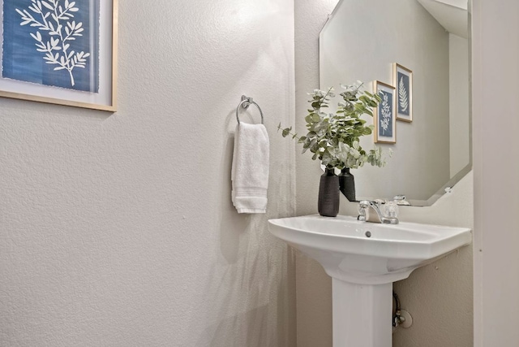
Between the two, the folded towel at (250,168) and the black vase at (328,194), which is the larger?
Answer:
folded towel
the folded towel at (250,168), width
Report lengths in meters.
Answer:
0.13
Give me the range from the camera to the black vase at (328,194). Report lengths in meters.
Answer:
1.53
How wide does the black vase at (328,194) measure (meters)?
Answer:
0.07
